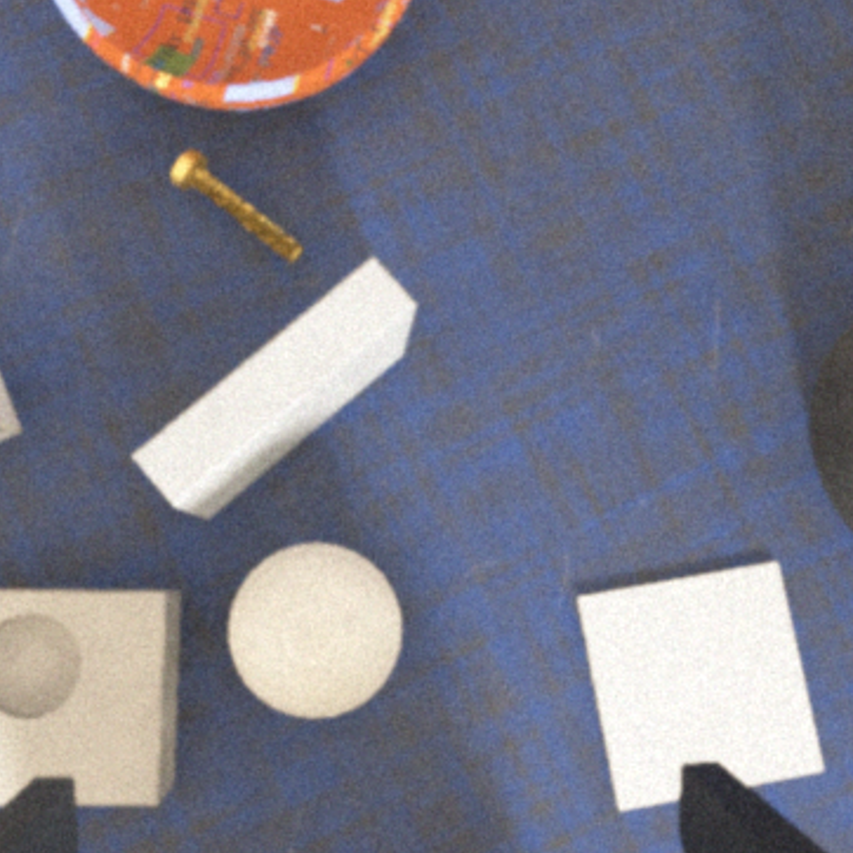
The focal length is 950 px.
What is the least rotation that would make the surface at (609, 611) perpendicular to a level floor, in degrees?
90

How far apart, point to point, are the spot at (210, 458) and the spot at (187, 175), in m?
0.097

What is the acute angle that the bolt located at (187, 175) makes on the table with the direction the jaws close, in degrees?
40

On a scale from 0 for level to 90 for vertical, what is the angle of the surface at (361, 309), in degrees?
0

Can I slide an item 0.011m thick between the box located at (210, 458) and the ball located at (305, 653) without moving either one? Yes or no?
yes

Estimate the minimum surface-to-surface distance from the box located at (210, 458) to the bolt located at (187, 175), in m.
0.024

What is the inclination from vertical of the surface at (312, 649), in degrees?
81

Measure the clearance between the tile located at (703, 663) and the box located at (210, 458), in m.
0.083

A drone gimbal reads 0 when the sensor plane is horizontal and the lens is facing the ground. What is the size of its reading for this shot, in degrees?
10

